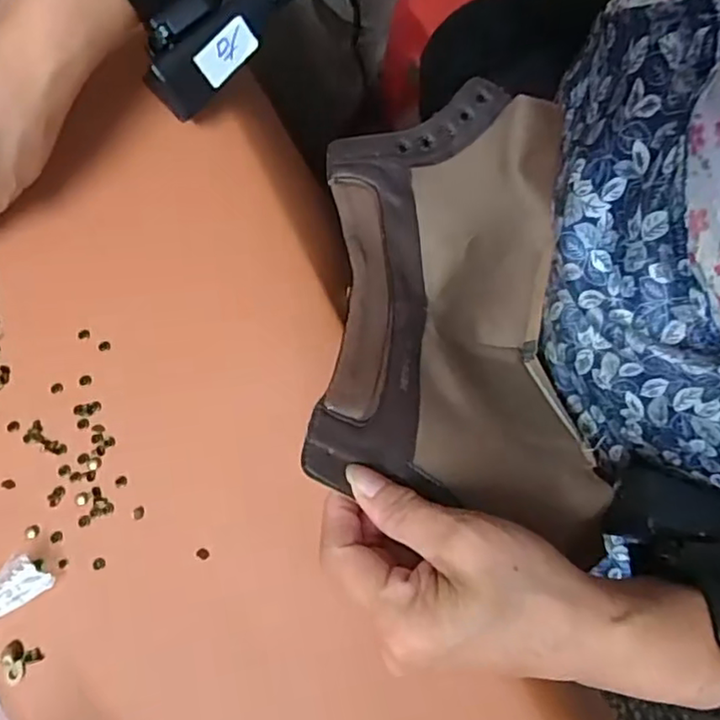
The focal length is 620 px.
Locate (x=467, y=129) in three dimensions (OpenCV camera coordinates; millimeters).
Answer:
(68, -145, 390)

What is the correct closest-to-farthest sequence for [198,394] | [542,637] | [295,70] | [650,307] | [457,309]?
[542,637], [650,307], [198,394], [457,309], [295,70]

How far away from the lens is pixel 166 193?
331 millimetres

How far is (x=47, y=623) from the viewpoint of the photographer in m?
0.292

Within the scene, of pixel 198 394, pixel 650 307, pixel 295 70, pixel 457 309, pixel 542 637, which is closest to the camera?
pixel 542 637

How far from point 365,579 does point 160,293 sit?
18.5 centimetres

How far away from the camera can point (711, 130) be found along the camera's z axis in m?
0.241

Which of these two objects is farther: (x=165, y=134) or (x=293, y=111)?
(x=293, y=111)

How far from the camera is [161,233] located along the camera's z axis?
33.0cm

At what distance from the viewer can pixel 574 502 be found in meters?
0.295

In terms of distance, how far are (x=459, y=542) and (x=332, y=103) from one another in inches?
31.01

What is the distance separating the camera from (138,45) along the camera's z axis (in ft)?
1.027

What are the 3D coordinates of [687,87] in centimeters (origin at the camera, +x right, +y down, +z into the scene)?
(12.7, -10.5, 23.9)

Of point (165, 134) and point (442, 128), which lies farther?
point (442, 128)

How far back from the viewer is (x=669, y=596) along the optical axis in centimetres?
24.4

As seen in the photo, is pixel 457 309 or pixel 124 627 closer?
pixel 124 627

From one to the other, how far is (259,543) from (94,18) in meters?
0.245

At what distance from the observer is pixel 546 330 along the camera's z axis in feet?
1.210

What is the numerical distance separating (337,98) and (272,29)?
0.170 meters

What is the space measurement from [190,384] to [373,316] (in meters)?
0.102

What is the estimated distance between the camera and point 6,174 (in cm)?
28.0

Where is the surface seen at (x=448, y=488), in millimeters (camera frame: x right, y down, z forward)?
(39, 57, 274)

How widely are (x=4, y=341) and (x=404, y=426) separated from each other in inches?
8.23
